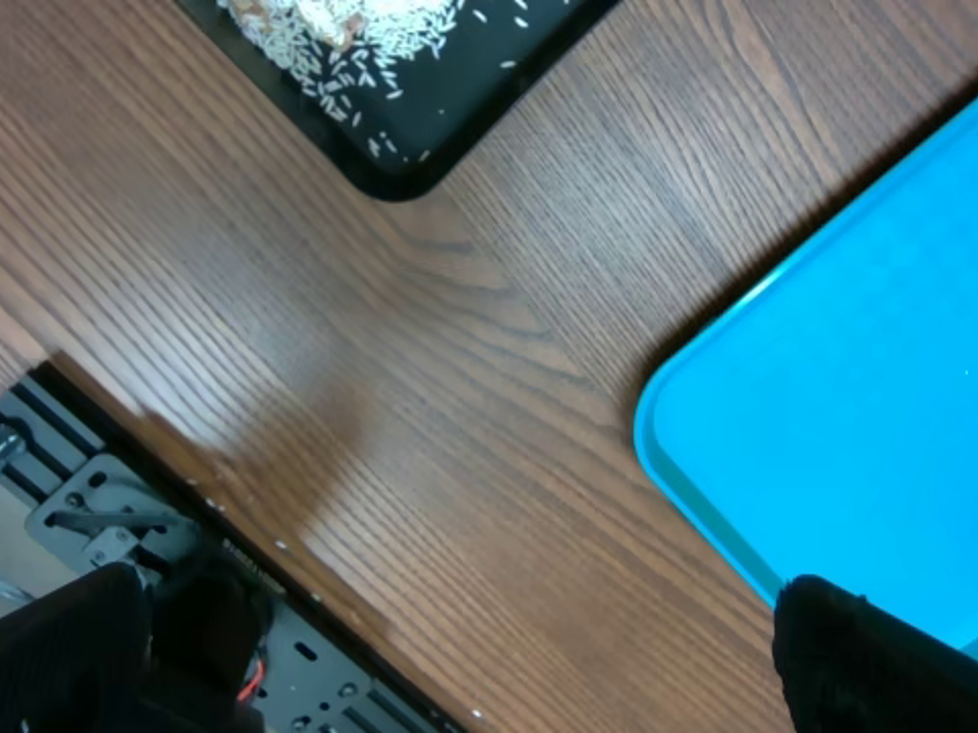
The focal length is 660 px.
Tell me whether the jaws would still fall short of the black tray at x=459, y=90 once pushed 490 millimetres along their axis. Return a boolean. False
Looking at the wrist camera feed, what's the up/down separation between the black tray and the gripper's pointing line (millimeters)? Up: 54 millimetres.
